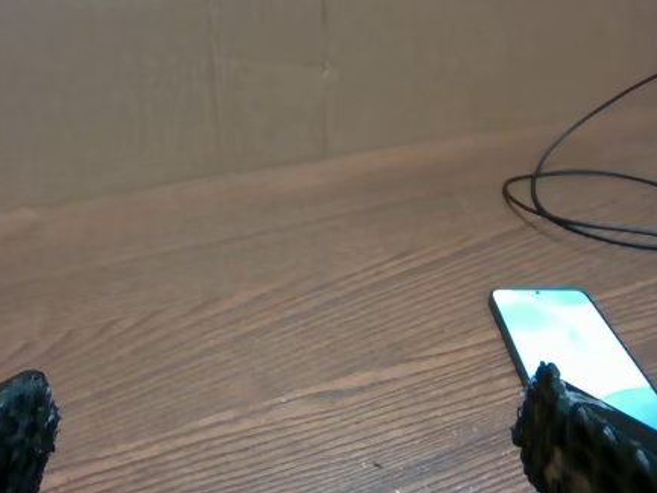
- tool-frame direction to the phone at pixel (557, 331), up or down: Down.
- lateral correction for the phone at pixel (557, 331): Right.
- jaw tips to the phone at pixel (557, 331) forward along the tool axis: 8 inches.
